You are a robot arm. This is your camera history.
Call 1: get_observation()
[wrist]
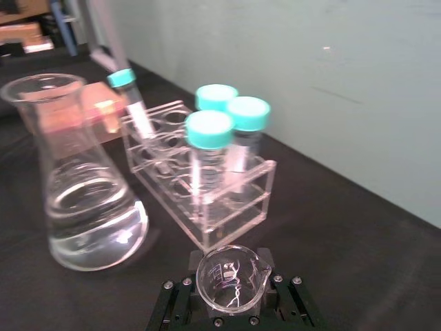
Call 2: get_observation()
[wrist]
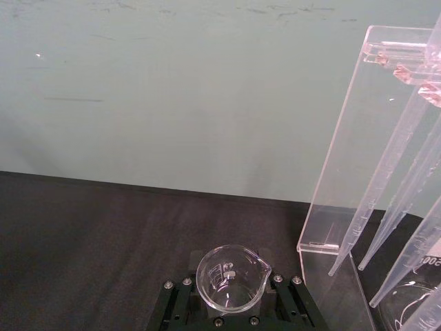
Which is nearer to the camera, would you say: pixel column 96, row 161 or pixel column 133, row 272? Pixel column 133, row 272, it seems.
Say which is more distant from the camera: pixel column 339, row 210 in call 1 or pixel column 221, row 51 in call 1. Pixel column 221, row 51 in call 1, by depth.
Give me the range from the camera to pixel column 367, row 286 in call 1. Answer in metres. 0.230 meters, roughly.
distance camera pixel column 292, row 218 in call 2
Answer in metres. Roughly 0.280 meters.
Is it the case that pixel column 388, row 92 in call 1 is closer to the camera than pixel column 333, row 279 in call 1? no
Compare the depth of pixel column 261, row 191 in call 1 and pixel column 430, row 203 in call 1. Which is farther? Pixel column 430, row 203 in call 1.
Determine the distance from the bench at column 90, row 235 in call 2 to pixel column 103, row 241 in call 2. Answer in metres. Roughly 0.016 meters in a straight line.
